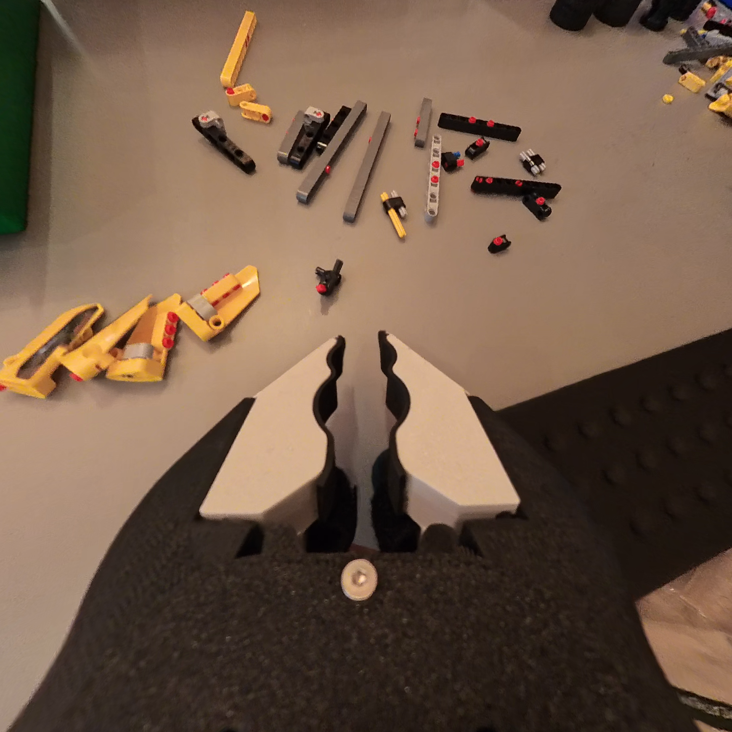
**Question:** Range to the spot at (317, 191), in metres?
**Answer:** approx. 0.228 metres

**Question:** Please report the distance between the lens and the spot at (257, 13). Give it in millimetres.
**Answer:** approx. 294 millimetres

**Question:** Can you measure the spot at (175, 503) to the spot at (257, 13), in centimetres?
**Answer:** approx. 43.7 centimetres

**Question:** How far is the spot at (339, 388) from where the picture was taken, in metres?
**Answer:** approx. 0.177 metres

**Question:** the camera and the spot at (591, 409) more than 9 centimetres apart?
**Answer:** yes

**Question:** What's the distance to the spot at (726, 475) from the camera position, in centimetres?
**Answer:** approx. 16.0 centimetres

